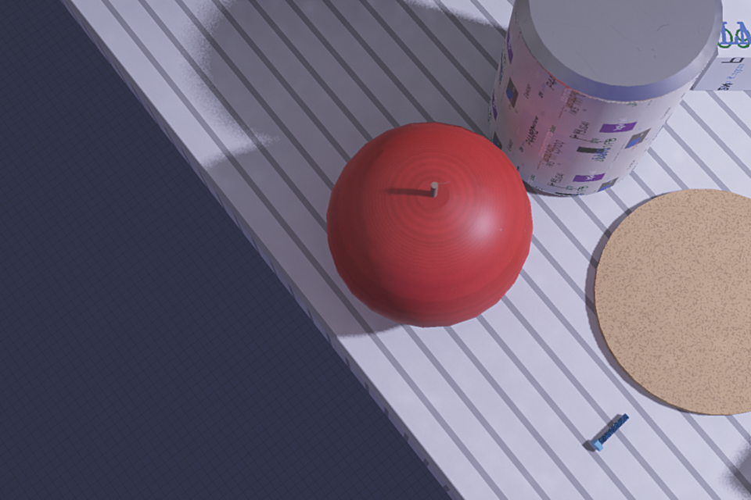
Given the bolt seen at column 609, row 433 and the can seen at column 594, row 84, the farther one from the lens is the bolt.
The bolt seen at column 609, row 433 and the can seen at column 594, row 84 are 6.1 inches apart.
The depth of point column 404, row 482 is 47.1 inches.
